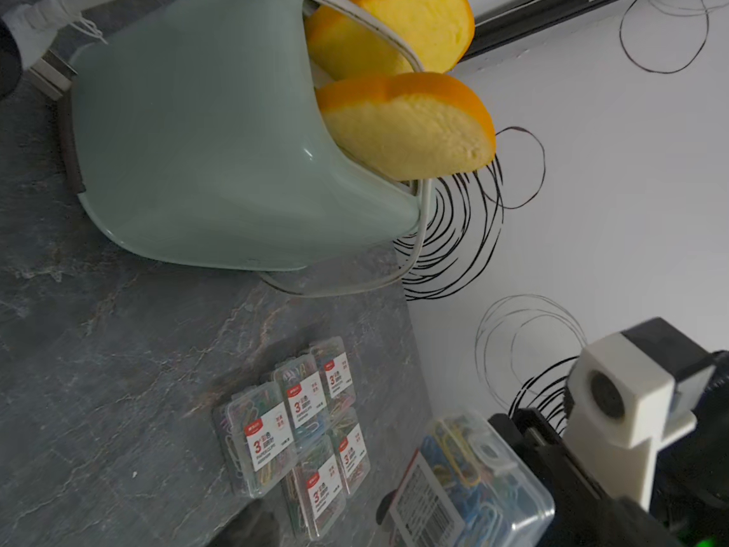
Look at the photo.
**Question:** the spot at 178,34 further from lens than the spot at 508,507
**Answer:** Yes.

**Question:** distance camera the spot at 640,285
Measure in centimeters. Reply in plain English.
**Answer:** In camera coordinates, the spot at 640,285 has a depth of 60.3 cm.

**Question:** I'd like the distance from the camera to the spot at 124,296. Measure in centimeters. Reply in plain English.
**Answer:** The spot at 124,296 has a depth from the camera of 30.6 cm.

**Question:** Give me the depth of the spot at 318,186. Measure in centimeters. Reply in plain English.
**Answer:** Along the camera's viewing axis, the spot at 318,186 is 25.0 cm out.

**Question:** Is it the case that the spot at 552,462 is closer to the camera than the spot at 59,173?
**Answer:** Yes.

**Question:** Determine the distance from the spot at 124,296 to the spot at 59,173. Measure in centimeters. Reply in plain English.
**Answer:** Taking depth into account, the spot at 124,296 and the spot at 59,173 are 7.6 cm apart.

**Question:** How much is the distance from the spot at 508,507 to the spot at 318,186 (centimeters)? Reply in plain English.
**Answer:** A straight line from the spot at 508,507 to the spot at 318,186 would be 18.0 cm long.

